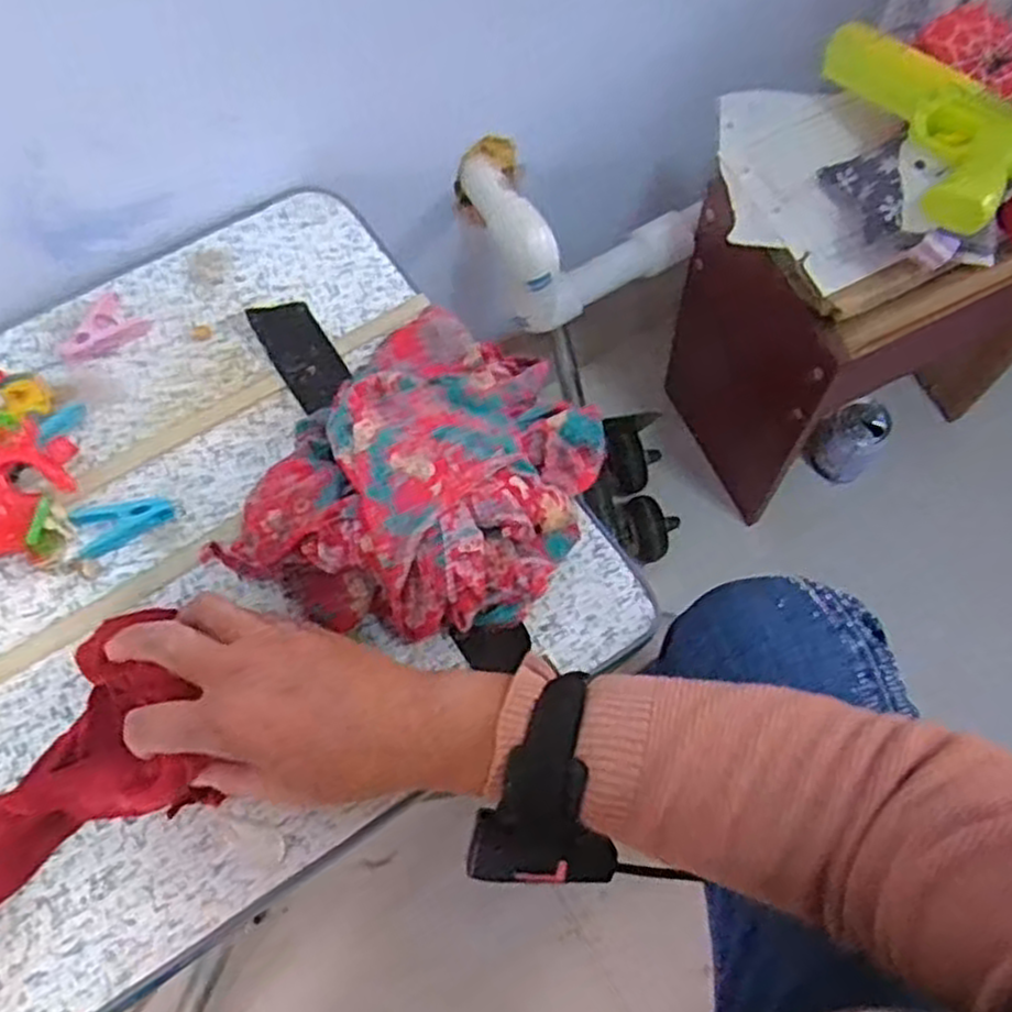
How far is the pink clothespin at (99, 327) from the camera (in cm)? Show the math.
Edge pixels: (118, 295), (63, 360)
Physical size ≈ 5.4 cm
Size in the image = sqrt((118 - 63)^2 + (360 - 295)^2) = 85 px
Focal length ≈ 850 px
Distance = focal length * physical size / size in the image = 850 * 5.4 / 85 = 54.0 cm
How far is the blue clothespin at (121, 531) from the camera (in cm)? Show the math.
Edge pixels: (71, 524), (178, 508)
Physical size ≈ 6.2 cm
Size in the image = sqrt((178 - 71)^2 + (524 - 508)^2) = 108 px
Distance = focal length * physical size / size in the image = 850 * 6.2 / 108 = 48.8 cm
